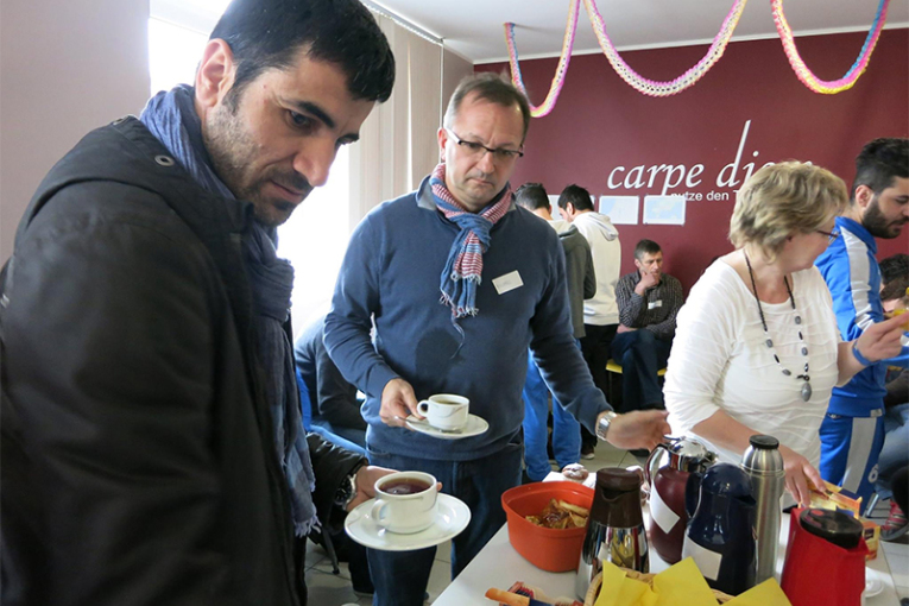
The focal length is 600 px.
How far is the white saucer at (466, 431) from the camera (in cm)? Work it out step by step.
Edges: (405, 427), (488, 423)
Physical size ≈ 18.9 cm
Size in pixels = √((488 − 405)² + (427 − 423)²) = 83 px
Depth = focal length × physical size ÷ size in pixels = 600 × 18.9 ÷ 83 = 136.6 cm
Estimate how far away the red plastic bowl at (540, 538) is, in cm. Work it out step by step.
Edges: (501, 502), (592, 502)
Physical size ≈ 17.2 cm
Size in pixels = 592 − 501 = 91 px
Depth = focal length × physical size ÷ size in pixels = 600 × 17.2 ÷ 91 = 113.4 cm
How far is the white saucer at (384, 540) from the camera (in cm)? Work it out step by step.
Edges: (344, 529), (470, 516)
Physical size ≈ 21.6 cm
Size in pixels = √((470 − 344)² + (529 − 516)²) = 127 px
Depth = focal length × physical size ÷ size in pixels = 600 × 21.6 ÷ 127 = 102.0 cm
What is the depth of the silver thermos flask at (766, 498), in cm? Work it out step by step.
Edges: (758, 434), (775, 576)
Physical size ≈ 25.2 cm
Size in pixels = √((775 − 758)² + (576 − 434)²) = 143 px
Depth = focal length × physical size ÷ size in pixels = 600 × 25.2 ÷ 143 = 105.7 cm
